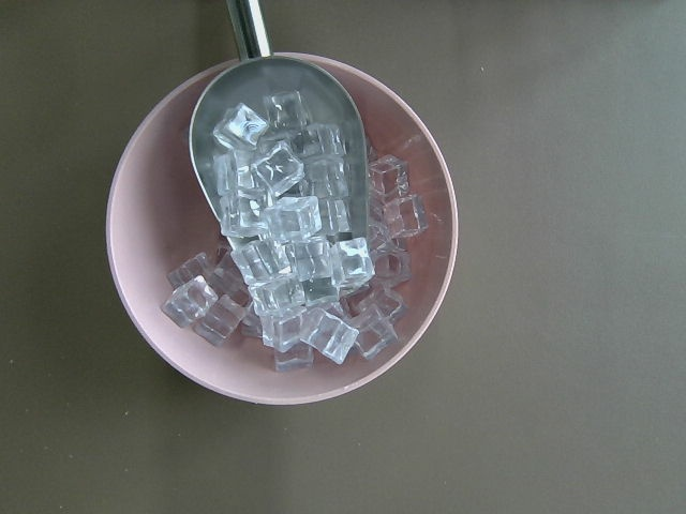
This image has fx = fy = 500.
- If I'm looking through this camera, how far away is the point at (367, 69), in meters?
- 0.375 m
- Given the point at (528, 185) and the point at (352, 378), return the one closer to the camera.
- the point at (352, 378)
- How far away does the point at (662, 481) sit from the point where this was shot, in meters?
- 0.362 m
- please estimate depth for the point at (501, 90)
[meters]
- 0.372 m
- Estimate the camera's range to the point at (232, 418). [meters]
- 0.371 m
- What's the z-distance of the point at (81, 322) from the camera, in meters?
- 0.375 m
